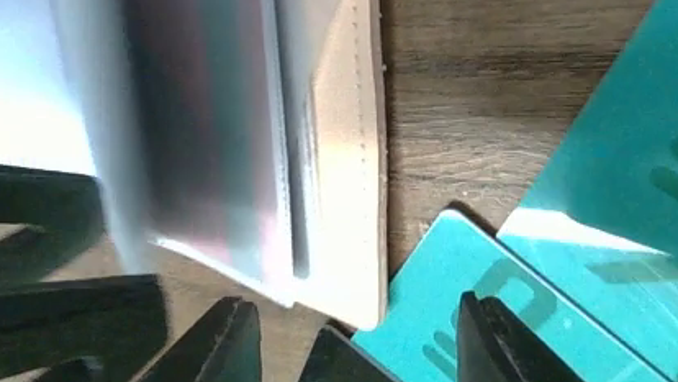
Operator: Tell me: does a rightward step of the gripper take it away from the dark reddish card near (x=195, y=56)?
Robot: Yes.
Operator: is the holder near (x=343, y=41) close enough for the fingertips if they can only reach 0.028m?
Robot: No.
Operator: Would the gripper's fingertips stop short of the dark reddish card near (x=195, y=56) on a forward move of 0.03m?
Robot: Yes.
